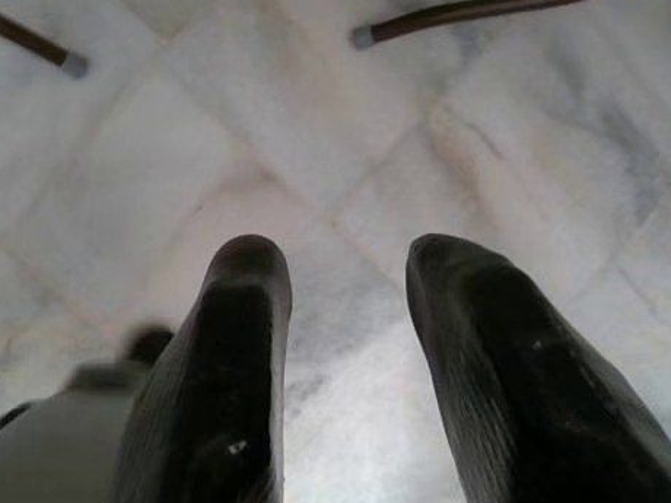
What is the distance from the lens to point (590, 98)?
30.16 inches

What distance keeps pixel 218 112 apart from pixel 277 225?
149 mm

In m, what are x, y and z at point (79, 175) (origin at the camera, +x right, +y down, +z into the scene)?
(-0.289, -0.085, 0.633)

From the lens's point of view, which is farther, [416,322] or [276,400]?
[416,322]

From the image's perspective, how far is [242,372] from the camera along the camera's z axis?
63 millimetres

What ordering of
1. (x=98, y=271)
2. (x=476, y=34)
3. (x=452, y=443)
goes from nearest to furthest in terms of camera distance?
(x=452, y=443) → (x=98, y=271) → (x=476, y=34)

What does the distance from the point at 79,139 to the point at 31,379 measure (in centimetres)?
26.8

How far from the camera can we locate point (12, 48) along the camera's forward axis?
631 millimetres

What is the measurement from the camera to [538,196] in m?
0.734

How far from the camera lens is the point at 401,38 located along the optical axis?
2.358ft

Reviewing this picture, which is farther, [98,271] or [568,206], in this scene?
[568,206]

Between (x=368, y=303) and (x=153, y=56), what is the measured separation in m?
0.381

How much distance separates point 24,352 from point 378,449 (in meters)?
0.398

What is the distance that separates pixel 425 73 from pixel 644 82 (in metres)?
0.304

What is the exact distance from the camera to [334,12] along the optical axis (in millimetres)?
703

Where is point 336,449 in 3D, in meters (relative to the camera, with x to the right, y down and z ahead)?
(-0.001, 0.216, 0.656)

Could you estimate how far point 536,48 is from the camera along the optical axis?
0.757 meters

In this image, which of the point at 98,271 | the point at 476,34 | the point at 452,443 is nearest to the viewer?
the point at 452,443

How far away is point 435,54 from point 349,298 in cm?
32.0

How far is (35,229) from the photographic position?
61.9cm

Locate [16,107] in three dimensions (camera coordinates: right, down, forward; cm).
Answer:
(-36.3, -16.4, 62.7)

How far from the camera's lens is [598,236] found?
74.7 cm

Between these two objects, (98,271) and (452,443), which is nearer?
(452,443)
